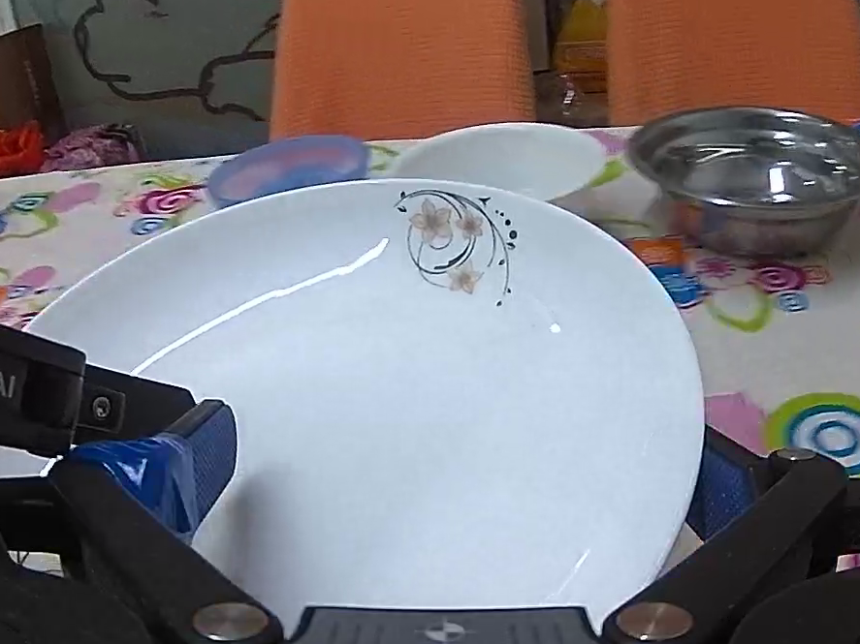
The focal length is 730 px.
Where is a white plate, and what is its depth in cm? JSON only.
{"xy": [461, 390], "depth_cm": 16.0}
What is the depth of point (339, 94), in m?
0.97
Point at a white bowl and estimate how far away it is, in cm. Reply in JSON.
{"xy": [531, 159], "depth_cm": 41.7}
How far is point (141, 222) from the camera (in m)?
0.49
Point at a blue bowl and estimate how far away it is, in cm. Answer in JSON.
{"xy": [304, 159], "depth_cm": 45.9}
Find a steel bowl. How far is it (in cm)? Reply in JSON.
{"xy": [751, 181], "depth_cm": 39.0}
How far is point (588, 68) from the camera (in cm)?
124.8
